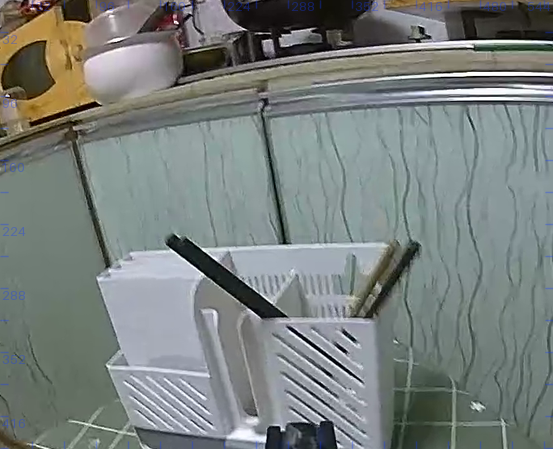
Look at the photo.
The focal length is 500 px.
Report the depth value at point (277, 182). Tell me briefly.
Roughly 74.4 cm.
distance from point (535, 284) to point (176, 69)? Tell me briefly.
Around 70.6 cm.
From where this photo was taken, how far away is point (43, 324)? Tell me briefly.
About 89.6 cm.
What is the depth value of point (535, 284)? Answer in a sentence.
I'd estimate 58.1 cm.
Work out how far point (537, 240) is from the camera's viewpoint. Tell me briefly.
Around 56.4 cm.
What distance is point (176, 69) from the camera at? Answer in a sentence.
The camera is 88.9 cm from point (176, 69).
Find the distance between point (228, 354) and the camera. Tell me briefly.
Depth: 36.6 cm.
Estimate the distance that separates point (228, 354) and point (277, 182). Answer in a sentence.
That's roughly 41.3 cm.
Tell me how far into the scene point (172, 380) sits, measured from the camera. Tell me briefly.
Looks like 39.1 cm.
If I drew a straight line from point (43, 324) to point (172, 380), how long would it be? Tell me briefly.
Roughly 63.2 cm in a straight line.
